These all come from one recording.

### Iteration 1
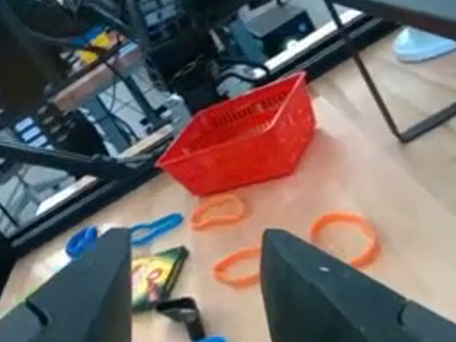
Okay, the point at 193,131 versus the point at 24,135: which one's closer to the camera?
point at 193,131
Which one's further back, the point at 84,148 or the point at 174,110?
point at 84,148

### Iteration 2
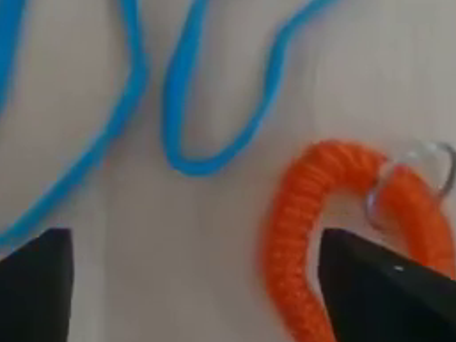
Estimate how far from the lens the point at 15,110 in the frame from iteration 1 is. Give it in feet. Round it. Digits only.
7
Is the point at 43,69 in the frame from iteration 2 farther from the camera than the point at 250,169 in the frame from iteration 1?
No

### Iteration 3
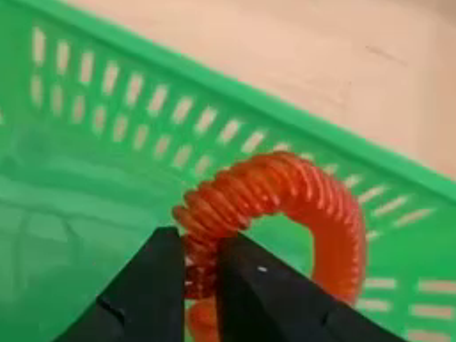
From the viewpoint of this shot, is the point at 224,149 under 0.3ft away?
No
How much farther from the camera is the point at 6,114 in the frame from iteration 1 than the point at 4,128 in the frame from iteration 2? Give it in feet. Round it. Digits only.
6
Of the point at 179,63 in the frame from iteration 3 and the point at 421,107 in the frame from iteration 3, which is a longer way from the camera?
point at 421,107 in the frame from iteration 3
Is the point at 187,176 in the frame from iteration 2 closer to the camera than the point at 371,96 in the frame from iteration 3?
Yes
